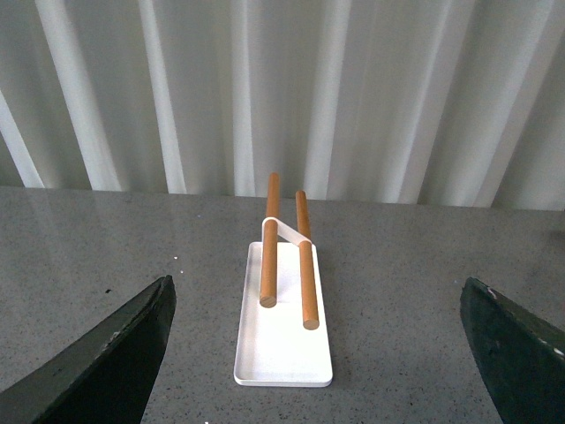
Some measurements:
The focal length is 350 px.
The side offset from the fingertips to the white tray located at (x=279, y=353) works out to 1.2 centimeters left.
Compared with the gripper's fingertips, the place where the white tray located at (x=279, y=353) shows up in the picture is lower.
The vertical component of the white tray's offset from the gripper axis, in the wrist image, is 26.6 centimeters down.
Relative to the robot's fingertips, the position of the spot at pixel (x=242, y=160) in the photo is higher.
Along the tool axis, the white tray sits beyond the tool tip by 19.2 centimeters.
